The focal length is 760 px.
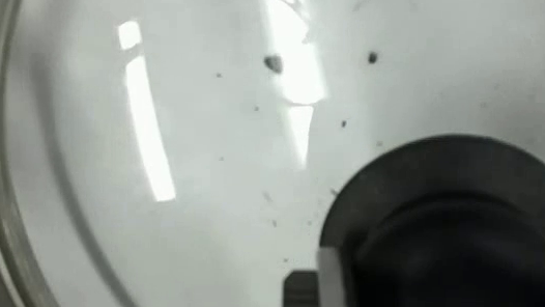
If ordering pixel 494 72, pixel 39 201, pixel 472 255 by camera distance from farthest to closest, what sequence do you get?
pixel 39 201
pixel 494 72
pixel 472 255

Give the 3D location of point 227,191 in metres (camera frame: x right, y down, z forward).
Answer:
(-0.015, 0.013, 0.249)

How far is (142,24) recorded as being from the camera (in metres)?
0.230

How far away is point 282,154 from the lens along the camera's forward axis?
9.50 inches

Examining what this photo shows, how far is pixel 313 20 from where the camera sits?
223 mm

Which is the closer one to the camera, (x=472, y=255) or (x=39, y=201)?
(x=472, y=255)

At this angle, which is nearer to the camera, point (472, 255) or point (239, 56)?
point (472, 255)

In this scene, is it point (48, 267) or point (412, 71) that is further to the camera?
point (48, 267)

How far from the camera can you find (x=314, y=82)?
0.231 m

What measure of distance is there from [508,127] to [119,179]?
12.5cm

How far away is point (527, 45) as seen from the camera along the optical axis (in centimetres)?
21.7

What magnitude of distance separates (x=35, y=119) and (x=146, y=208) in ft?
0.147

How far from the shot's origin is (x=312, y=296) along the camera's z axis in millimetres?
149

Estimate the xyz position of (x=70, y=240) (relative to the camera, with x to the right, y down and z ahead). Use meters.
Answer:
(-0.069, 0.030, 0.264)

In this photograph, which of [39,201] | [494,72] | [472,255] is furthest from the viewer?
[39,201]

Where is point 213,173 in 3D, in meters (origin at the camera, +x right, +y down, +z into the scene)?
(-0.019, 0.007, 0.248)

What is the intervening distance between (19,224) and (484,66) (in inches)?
5.53

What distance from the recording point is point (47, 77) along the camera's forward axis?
0.239 m

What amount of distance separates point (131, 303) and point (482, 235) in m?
0.161

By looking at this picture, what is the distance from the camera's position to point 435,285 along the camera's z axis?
0.147 metres

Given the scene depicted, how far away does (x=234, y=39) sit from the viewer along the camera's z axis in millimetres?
229

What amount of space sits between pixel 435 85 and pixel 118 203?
11.1 cm

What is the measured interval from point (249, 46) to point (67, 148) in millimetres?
69
